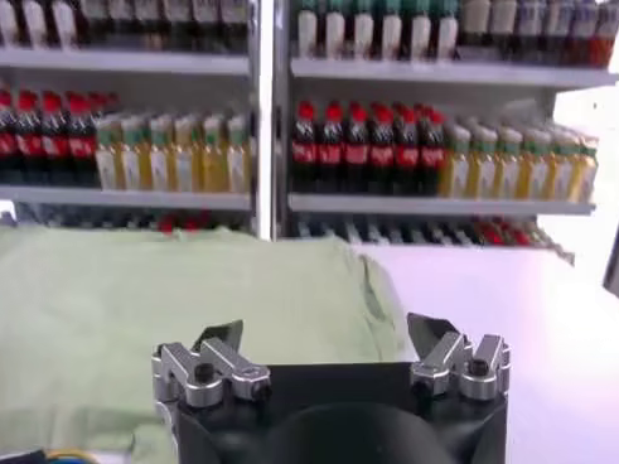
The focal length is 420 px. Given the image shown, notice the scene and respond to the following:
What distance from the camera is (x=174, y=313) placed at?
38.4 cm

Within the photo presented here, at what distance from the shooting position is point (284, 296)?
1.359 ft

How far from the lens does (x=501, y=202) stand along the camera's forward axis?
82.9 cm

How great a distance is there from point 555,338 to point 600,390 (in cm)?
6.0

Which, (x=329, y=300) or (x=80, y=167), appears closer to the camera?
(x=329, y=300)

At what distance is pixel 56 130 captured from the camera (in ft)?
2.607

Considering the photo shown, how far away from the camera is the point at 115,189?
82.1 centimetres

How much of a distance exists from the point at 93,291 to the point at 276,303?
7.12 inches

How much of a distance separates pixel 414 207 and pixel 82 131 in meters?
0.651

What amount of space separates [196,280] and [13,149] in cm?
61.0

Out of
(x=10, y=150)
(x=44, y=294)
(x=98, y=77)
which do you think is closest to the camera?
(x=44, y=294)

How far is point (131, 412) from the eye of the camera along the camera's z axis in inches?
11.26

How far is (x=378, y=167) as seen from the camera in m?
0.817

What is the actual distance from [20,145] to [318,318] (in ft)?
2.415

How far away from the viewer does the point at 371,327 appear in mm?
377

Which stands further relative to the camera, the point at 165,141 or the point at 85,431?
the point at 165,141

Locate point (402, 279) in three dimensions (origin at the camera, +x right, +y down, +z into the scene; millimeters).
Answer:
(101, 51, 452)

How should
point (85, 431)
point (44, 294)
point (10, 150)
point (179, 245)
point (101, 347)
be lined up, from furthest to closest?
point (10, 150) → point (179, 245) → point (44, 294) → point (101, 347) → point (85, 431)

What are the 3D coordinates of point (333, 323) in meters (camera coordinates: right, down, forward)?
(0.022, 0.083, 0.380)

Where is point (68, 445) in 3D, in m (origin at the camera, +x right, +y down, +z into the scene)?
(-0.154, 0.136, 0.266)

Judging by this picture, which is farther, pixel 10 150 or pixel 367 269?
pixel 10 150

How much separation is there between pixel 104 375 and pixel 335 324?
191 millimetres

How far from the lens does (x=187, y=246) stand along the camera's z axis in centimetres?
50.2
